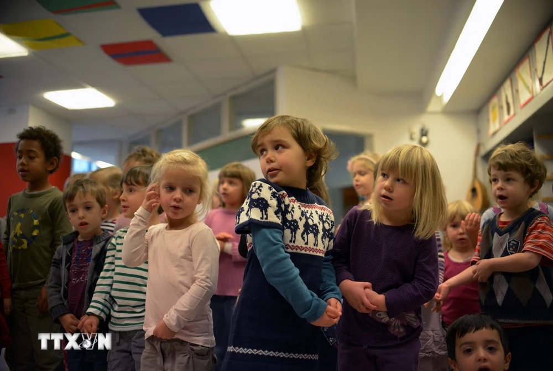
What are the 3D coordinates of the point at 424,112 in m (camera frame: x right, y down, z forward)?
(1.95, -0.96, 5.95)

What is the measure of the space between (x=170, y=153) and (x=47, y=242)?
119 cm

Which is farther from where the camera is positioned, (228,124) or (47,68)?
(228,124)

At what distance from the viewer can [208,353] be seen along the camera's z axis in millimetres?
1638

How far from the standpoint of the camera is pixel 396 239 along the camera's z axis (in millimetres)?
1570

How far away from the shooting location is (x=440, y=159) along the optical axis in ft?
19.0

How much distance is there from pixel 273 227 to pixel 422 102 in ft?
16.9

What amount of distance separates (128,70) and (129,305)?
14.6 feet

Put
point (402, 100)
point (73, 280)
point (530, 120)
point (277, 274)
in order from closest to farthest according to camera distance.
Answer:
point (277, 274) → point (73, 280) → point (530, 120) → point (402, 100)

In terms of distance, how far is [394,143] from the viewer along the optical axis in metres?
5.98

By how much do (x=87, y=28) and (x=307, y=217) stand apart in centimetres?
416

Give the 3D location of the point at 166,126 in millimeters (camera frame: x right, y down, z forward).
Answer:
(-1945, -1048, 7969)

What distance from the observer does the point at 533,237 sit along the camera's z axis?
5.85ft

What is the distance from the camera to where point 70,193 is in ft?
7.18

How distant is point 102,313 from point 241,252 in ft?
2.40

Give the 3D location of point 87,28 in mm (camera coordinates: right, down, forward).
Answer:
(-1941, -1612, 4633)

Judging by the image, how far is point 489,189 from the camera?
5.34 metres

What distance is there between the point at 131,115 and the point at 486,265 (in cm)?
634

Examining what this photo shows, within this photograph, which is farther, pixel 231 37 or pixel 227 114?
pixel 227 114

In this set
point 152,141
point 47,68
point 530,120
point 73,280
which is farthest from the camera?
point 152,141

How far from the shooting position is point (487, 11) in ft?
11.2

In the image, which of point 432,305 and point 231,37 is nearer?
point 432,305

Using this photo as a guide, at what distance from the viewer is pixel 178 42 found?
5.03m
